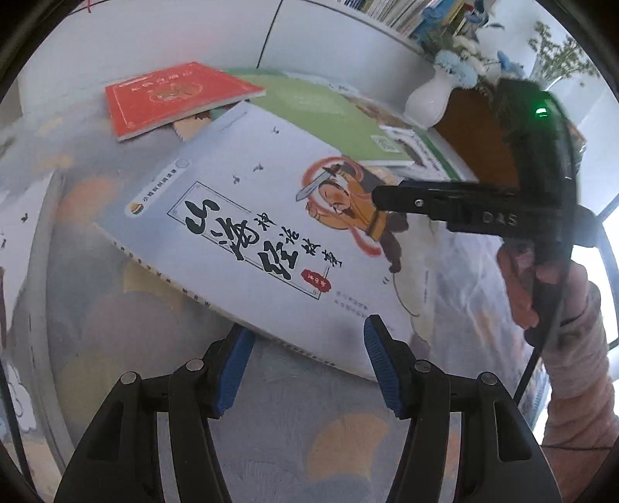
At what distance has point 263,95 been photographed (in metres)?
0.221

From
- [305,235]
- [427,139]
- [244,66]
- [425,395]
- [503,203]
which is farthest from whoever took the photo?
[427,139]

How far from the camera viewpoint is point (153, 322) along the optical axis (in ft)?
0.329

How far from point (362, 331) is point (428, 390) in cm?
6.9

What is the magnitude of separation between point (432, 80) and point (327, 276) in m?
0.562

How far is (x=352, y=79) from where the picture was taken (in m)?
0.424

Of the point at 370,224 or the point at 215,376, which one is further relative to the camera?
the point at 370,224

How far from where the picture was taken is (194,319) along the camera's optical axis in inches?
4.33

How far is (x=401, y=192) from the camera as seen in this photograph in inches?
5.52

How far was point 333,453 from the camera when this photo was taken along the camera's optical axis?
91mm

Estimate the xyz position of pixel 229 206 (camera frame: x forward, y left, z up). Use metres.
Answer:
(0.127, 0.044, 0.030)

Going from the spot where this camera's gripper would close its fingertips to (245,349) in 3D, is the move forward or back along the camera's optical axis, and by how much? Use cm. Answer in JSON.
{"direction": "back", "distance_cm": 3.5}

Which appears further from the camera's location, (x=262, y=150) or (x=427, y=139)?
(x=427, y=139)

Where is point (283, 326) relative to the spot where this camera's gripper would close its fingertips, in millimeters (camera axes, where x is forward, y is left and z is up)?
(-17, 11, 1)

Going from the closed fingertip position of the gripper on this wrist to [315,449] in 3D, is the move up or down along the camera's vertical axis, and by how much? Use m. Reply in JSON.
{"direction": "down", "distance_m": 0.060}

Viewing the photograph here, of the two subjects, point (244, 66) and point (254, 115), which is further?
point (244, 66)

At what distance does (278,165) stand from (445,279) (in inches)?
6.62

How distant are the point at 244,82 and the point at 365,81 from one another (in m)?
0.363

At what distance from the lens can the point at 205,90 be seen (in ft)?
0.663

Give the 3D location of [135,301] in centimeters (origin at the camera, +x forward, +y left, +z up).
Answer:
(10.1, 9.1, -2.3)

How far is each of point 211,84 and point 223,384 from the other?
304 millimetres

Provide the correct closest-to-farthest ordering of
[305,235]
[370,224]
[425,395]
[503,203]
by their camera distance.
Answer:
[425,395], [503,203], [305,235], [370,224]

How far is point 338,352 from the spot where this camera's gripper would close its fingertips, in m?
0.025

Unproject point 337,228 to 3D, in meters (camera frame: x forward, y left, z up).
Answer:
(0.155, -0.020, 0.020)

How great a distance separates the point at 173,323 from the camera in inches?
4.12

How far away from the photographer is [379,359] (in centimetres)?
9.3

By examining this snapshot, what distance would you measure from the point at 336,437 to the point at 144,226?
0.147 m
